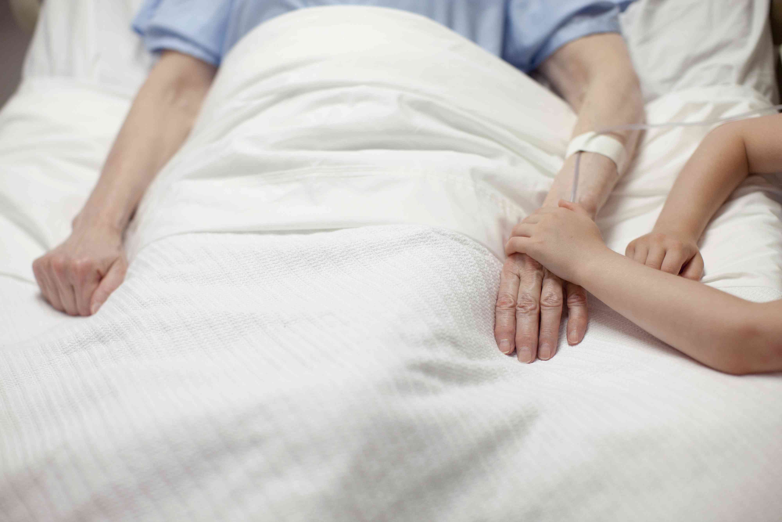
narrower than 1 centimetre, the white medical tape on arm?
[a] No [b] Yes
a
